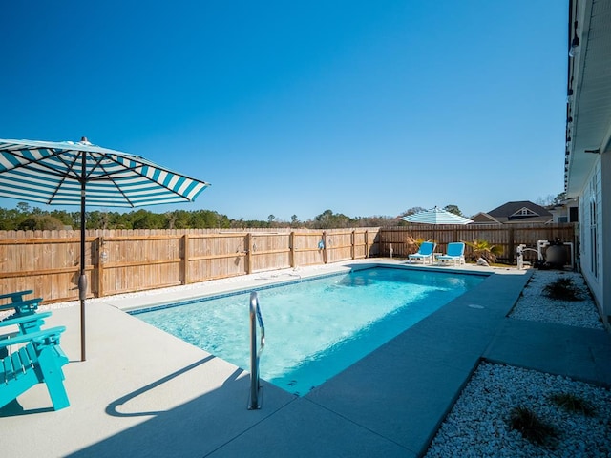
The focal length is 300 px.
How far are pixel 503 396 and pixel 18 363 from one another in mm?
4056

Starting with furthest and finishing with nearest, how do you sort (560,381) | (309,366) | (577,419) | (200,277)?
(200,277) → (309,366) → (560,381) → (577,419)

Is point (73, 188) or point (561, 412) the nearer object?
point (561, 412)

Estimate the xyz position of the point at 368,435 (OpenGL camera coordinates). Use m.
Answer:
(0.44, -1.42, -2.03)

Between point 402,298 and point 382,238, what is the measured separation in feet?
27.7

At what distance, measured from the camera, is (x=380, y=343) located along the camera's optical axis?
16.8ft

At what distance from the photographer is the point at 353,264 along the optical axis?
510 inches

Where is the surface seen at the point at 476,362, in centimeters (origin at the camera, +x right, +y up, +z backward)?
(185, -144, -318)

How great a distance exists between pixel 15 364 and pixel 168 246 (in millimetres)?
6171

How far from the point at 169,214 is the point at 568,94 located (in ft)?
99.9

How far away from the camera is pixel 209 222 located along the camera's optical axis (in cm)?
2823

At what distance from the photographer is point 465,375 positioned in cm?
287

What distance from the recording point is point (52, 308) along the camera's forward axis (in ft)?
19.8

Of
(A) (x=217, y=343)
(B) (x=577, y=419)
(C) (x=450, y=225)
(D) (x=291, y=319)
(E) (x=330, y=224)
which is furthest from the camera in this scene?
(E) (x=330, y=224)

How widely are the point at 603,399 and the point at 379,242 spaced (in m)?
14.1

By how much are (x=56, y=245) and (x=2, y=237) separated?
0.87 meters

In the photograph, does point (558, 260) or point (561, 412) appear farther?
point (558, 260)

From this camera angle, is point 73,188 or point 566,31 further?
point 73,188

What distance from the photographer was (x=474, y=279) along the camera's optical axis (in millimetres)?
10156

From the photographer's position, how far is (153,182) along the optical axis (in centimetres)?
430

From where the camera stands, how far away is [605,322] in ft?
14.2

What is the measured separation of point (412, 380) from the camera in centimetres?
278

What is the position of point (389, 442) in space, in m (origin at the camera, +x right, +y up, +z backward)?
(0.56, -1.41, -1.95)
